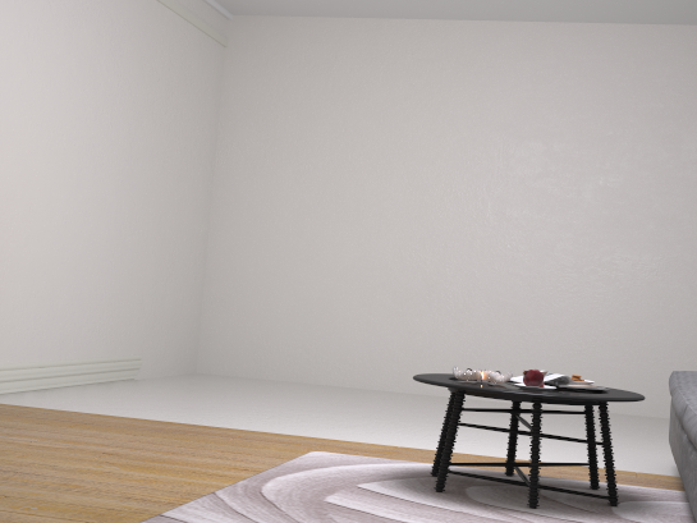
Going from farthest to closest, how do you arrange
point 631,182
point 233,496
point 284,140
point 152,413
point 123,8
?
point 284,140, point 631,182, point 123,8, point 152,413, point 233,496

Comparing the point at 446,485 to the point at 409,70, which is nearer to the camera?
the point at 446,485

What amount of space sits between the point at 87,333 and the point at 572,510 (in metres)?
4.61

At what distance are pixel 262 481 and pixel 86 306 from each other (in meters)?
3.89

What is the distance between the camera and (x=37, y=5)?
23.0ft

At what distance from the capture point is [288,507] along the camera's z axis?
12.8 feet

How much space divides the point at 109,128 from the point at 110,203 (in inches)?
21.4

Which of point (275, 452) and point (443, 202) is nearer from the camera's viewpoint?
point (275, 452)

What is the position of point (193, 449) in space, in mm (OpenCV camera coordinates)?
(-702, 853, 5189)

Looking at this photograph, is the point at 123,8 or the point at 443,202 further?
the point at 443,202

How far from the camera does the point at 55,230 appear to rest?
24.4 feet

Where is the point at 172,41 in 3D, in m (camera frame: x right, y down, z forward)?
(-1.41, -1.75, 9.01)

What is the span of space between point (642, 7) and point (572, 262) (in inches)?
83.8

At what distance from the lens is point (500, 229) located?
9488mm

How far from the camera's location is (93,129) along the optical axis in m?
7.85

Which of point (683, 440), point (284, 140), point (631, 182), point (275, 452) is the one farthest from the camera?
point (284, 140)

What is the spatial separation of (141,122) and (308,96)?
1.88 metres

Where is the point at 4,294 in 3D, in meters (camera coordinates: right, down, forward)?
(-2.08, 0.20, 6.89)

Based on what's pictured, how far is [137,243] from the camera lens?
8.67 meters

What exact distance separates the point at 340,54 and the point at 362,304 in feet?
7.23

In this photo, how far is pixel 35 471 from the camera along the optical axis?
4294 millimetres

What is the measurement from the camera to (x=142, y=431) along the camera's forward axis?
5683 millimetres

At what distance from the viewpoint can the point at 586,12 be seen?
29.8ft
